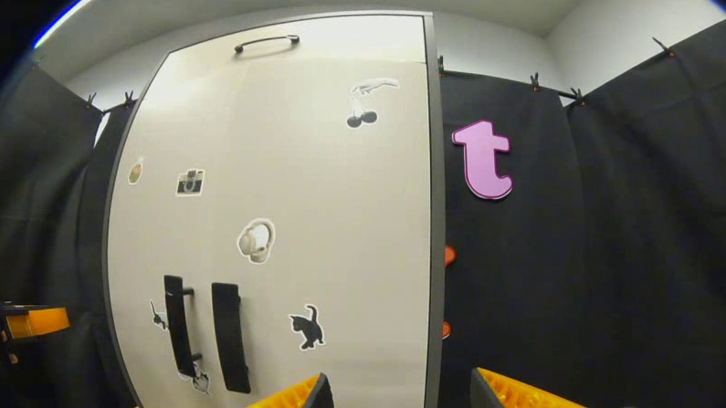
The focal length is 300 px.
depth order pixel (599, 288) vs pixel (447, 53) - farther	pixel (447, 53)
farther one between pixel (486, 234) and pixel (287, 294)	pixel (486, 234)
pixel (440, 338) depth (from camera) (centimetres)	30.8
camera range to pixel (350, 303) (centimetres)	30.7
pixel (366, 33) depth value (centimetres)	45.0
